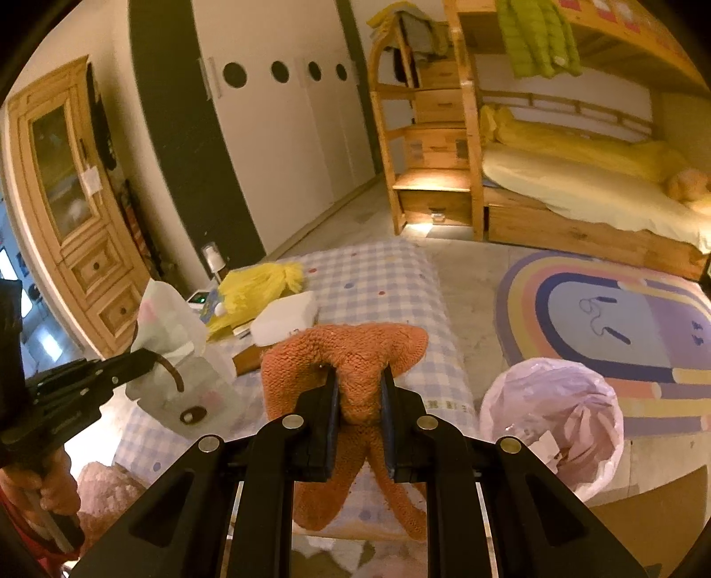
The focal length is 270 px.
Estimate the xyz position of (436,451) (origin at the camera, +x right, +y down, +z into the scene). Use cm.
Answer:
(2.0, 3.9, 6.2)

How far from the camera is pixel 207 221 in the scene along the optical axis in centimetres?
109.4

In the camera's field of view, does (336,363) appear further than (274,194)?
No

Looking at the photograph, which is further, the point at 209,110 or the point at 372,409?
the point at 209,110

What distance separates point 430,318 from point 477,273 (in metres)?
0.844

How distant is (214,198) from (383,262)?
41.42 inches

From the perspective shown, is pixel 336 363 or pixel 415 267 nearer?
pixel 336 363

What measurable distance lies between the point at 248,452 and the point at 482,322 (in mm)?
917

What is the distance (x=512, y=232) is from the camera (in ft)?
3.746

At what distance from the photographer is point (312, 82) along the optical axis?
143.5 centimetres

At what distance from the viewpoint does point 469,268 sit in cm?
111.8

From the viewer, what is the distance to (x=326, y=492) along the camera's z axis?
0.320 feet

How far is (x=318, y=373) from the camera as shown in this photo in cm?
11.7

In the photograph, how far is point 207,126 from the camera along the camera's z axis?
3.064ft

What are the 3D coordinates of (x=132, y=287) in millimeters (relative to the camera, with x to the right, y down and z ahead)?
(-1037, -67, 935)

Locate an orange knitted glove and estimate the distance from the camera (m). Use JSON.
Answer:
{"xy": [351, 356], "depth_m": 0.106}

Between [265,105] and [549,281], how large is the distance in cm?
169.0

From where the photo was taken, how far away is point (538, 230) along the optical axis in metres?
1.061
